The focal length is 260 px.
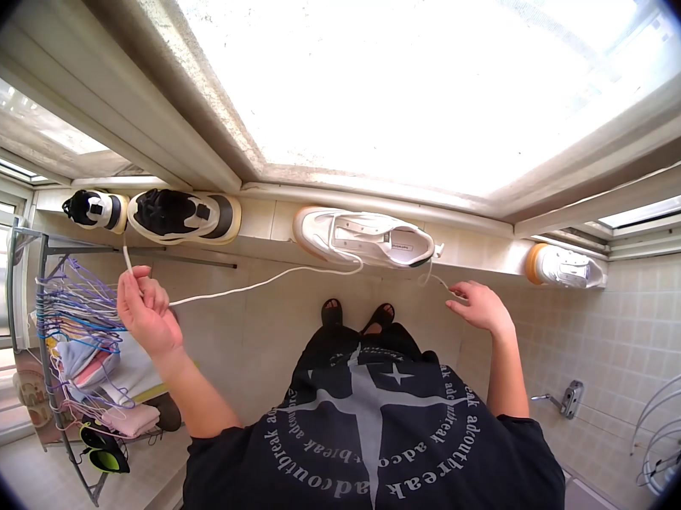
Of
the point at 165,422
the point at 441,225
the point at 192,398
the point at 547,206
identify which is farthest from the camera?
the point at 165,422

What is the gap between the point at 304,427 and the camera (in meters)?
0.283

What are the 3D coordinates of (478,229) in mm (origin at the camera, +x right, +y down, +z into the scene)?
(296, -54, 507)

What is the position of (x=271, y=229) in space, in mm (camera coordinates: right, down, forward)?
(-138, -52, 515)

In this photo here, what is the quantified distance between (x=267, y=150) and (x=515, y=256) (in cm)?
55.9

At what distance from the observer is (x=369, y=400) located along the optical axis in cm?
31.4

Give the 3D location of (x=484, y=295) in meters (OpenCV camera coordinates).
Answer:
(0.274, 0.079, 0.442)

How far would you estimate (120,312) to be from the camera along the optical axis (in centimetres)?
24.6

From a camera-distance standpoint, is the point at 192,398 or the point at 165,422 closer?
the point at 192,398

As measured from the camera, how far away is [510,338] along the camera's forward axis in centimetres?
38.7

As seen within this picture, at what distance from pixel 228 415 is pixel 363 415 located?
0.246 meters

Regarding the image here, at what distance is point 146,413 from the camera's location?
0.596 metres

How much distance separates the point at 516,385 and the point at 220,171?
0.656m

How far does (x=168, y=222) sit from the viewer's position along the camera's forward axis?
1.262 ft

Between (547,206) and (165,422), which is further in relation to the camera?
(165,422)

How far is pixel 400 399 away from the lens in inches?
12.25

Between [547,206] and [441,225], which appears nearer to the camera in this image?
[547,206]

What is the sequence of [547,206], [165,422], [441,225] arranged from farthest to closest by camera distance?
[165,422], [441,225], [547,206]

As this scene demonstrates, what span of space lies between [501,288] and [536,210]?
2.973 feet

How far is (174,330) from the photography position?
0.993ft

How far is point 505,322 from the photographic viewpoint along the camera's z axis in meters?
0.398

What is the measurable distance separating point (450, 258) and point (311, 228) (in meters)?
0.293

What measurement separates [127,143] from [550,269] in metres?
0.821
